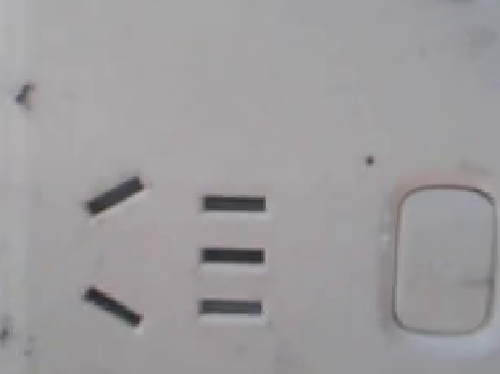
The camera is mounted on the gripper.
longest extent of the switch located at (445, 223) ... 1.7 cm.
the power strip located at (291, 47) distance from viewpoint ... 8.7 cm.
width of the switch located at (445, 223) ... 1.1 cm.
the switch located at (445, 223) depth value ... 8.8 cm.
